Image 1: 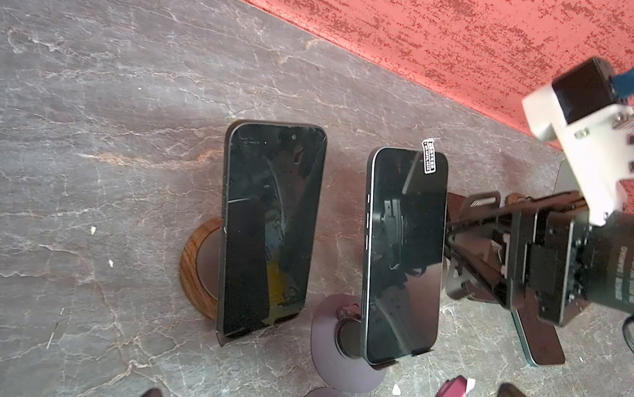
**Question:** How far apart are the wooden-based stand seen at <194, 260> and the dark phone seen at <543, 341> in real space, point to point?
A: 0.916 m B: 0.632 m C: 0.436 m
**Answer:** C

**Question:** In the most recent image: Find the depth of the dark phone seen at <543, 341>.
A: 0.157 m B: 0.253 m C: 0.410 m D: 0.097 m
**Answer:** C

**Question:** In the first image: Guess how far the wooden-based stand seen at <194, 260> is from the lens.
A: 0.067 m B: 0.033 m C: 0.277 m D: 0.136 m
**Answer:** C

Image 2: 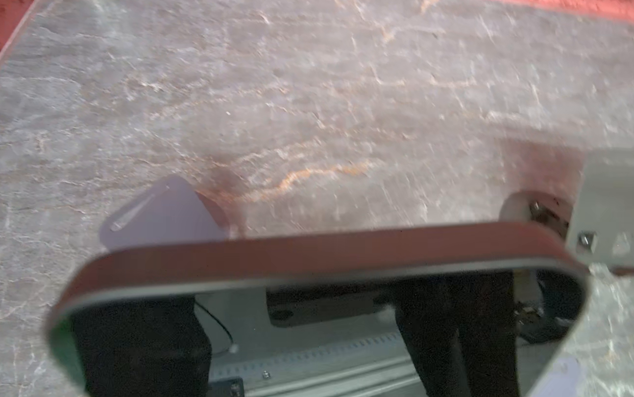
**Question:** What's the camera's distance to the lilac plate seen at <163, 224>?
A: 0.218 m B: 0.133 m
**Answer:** A

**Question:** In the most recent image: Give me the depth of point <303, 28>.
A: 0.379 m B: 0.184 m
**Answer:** A

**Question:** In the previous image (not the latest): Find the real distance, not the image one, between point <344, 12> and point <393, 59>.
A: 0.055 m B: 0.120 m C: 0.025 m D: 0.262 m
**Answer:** B

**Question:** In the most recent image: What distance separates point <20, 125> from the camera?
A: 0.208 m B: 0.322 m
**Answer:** B

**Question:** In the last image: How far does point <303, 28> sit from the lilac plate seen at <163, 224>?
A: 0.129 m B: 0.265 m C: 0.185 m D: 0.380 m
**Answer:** B

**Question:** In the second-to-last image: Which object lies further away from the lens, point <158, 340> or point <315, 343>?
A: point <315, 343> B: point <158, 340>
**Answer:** A

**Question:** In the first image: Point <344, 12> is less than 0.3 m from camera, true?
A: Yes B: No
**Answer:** B

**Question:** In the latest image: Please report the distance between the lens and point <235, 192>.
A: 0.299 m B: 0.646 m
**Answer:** A

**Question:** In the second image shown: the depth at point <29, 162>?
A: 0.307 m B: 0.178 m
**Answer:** A

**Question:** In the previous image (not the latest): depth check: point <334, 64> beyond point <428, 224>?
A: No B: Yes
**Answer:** B

